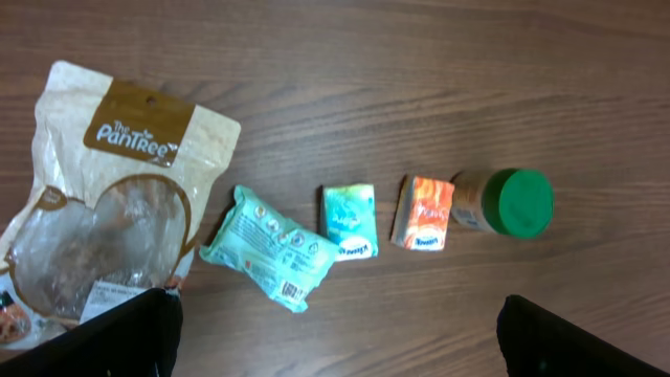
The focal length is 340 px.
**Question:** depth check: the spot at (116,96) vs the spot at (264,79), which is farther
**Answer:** spot at (264,79)

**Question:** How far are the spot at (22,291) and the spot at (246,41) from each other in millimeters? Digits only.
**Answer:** 278

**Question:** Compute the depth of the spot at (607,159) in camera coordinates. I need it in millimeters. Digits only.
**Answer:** 458

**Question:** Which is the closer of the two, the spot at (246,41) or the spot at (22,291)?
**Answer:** spot at (22,291)

